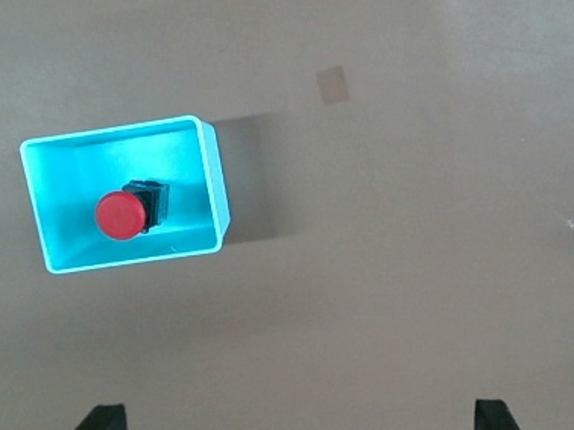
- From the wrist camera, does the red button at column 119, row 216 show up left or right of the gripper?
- Left, judging by the image.
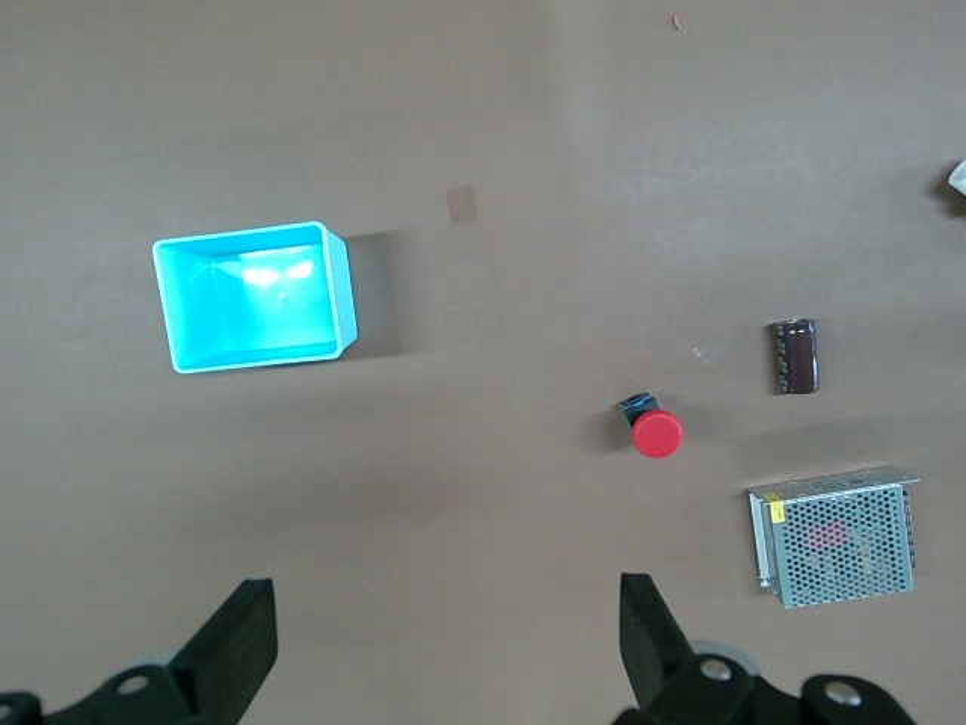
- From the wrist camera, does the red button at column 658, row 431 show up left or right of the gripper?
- Right, judging by the image.
